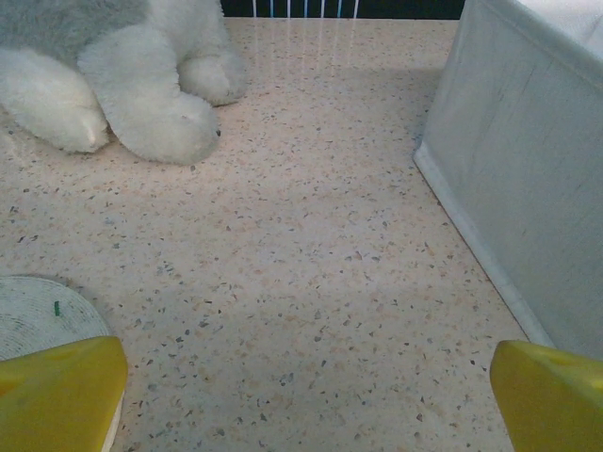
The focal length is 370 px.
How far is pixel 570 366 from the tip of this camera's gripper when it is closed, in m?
0.06

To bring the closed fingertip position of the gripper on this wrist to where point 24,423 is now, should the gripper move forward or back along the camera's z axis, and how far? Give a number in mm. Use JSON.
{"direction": "back", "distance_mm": 30}

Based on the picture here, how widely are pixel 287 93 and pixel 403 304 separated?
0.654 ft

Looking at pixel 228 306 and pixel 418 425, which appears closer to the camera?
pixel 418 425

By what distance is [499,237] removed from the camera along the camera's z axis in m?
0.18

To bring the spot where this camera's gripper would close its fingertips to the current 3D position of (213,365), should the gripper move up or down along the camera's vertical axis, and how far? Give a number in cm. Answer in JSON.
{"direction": "down", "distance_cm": 2.7}

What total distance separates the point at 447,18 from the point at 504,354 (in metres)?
0.44

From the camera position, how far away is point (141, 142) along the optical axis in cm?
22.5

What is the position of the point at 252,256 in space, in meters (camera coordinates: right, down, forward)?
(-0.026, 0.017, 0.196)

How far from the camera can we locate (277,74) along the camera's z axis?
12.55 inches

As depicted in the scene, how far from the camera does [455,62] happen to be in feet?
0.65

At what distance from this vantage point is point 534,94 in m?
0.15

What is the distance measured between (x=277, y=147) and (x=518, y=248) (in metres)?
0.16

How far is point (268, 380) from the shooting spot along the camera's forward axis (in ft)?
0.51

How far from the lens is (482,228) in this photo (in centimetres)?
19.7

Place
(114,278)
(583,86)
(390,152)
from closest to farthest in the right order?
(583,86)
(114,278)
(390,152)

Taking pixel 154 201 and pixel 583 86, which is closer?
pixel 583 86

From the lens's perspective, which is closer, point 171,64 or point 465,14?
point 465,14

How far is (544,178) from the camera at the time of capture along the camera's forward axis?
5.97 inches

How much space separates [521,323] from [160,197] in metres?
0.21

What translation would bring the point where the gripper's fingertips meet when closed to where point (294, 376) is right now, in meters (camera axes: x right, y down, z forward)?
(-0.004, 0.030, 0.064)

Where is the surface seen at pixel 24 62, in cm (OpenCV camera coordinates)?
(-15.6, -9.2, 20.4)

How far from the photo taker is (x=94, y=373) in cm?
8.2

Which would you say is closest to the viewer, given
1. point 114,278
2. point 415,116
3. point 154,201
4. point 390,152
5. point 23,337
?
point 23,337

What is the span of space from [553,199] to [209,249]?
0.532 feet

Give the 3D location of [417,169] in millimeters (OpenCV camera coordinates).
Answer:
(78, -38, 246)

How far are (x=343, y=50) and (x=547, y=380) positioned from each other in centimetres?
34.6
